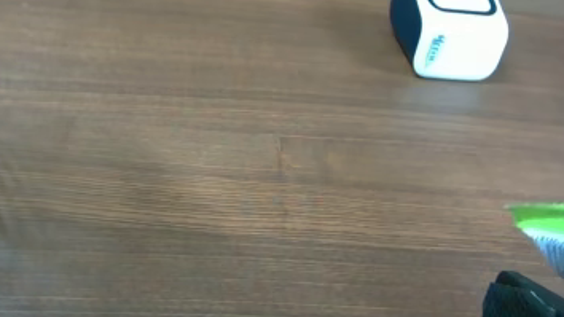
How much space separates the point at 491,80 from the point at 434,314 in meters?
0.303

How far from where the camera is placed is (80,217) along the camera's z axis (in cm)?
32.5

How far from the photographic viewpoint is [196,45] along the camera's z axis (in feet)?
1.615

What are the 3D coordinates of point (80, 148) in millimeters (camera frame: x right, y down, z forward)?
(-148, -7, 366)

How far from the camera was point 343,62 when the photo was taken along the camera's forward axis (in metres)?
0.518

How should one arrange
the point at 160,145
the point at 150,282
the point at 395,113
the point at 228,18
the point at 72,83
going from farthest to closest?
the point at 228,18 → the point at 395,113 → the point at 72,83 → the point at 160,145 → the point at 150,282

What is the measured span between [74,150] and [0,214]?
71 mm

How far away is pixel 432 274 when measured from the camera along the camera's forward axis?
1.154ft

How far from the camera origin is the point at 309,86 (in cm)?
47.8

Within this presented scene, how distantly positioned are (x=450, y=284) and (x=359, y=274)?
0.060 meters

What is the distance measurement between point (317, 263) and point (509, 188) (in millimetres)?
184

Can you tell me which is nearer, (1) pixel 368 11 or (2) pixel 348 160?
(2) pixel 348 160

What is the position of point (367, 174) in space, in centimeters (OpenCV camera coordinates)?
(6.4, 1.2, 40.9)

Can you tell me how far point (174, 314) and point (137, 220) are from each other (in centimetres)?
7.1

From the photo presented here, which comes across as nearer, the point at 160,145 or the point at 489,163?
the point at 160,145

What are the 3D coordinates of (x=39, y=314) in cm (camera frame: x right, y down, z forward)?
(-13.3, 8.5, 27.5)

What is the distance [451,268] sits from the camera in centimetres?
35.8

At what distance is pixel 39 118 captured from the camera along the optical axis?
380mm

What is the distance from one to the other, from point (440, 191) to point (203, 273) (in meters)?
0.197

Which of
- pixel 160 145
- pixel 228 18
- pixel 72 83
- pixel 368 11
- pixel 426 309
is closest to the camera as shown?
pixel 426 309

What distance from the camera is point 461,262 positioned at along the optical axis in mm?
365

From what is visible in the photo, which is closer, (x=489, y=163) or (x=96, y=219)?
(x=96, y=219)

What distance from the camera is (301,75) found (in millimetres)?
489
